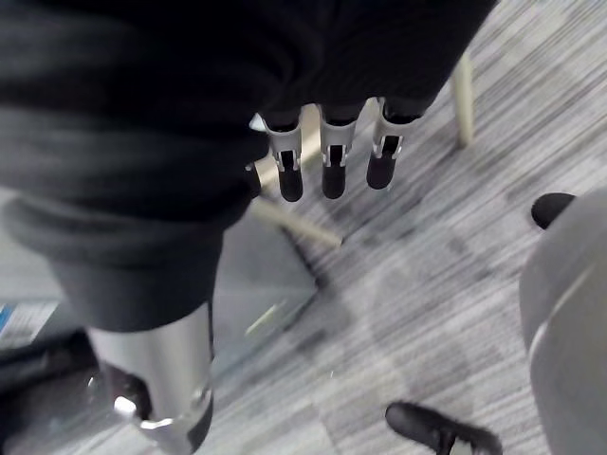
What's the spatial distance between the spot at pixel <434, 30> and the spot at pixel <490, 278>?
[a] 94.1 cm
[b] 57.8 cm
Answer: [b] 57.8 cm
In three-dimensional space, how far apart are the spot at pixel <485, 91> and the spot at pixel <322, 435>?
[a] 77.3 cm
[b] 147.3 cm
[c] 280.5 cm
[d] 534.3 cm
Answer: [a] 77.3 cm
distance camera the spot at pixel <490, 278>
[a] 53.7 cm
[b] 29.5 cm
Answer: [a] 53.7 cm
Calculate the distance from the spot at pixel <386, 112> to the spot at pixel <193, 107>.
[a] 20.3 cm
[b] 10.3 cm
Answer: [b] 10.3 cm
